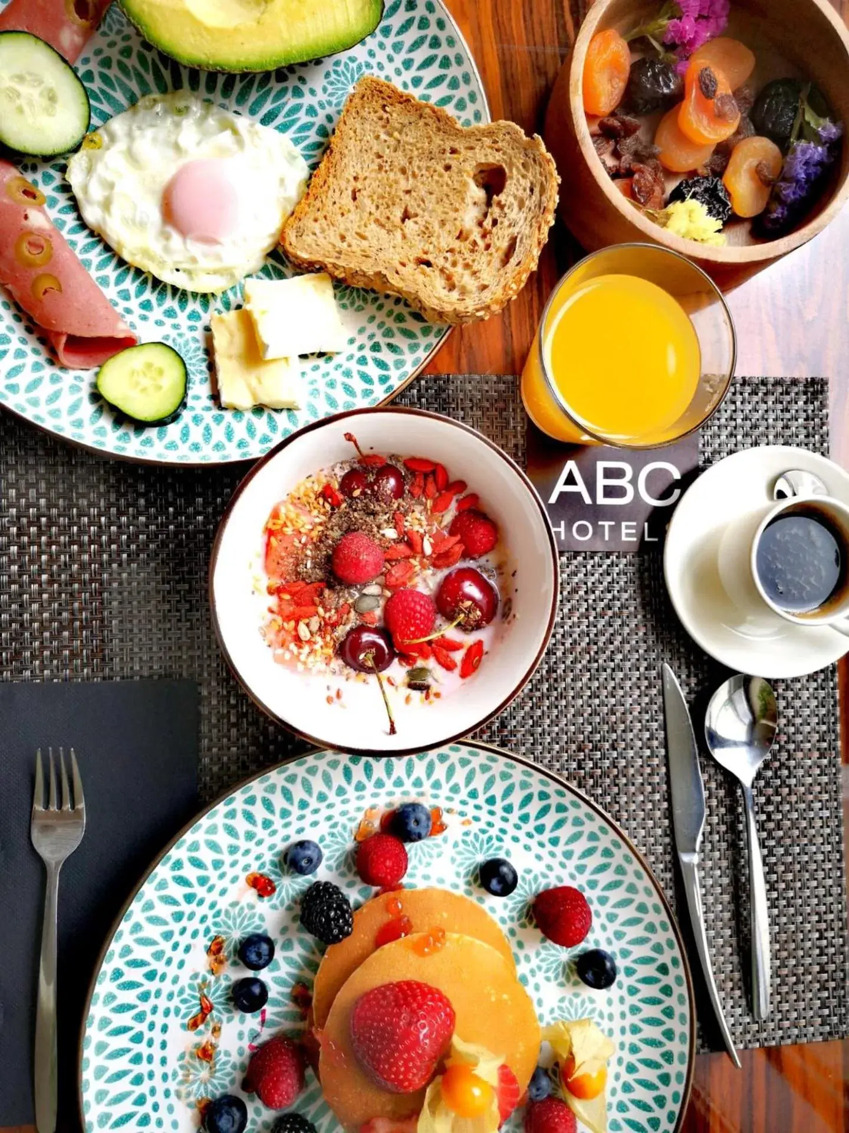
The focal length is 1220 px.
Query: To grasp the fried egg, what opening width is needed?
Options: 10 cm | 6 cm
Result: 10 cm
Query: What is the length of the spoon @ x=741, y=757 at its widest or tallest, whichever is longer?
Options: 28 cm | 17 cm
Result: 17 cm
Query: Measured side to side, is the glass of orange juice larger than 20 cm?
Options: Yes | No
Result: No
Query: Can you tell whether the white cereal bowl @ x=362, y=697 is broader than 27 cm?
Options: Yes | No
Result: No
Query: How far should the jaws open to grab the slice of whole grain toast @ x=425, y=205?
Options: 6 cm | 12 cm | 3 cm
Result: 12 cm
